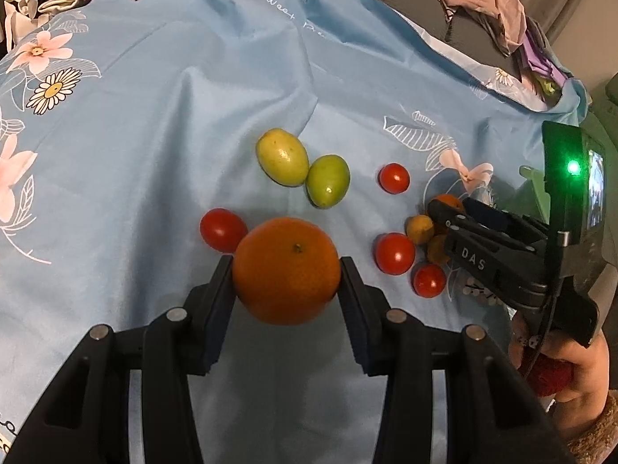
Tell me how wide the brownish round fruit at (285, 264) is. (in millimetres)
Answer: 42 millimetres.
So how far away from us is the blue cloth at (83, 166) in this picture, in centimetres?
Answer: 15.8 centimetres.
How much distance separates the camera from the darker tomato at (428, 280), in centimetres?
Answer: 18.0 centimetres.
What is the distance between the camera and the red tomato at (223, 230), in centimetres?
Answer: 15.3 centimetres.
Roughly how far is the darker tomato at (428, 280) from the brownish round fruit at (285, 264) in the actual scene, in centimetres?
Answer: 14.2 centimetres.
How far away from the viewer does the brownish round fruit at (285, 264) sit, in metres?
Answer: 0.094 metres.
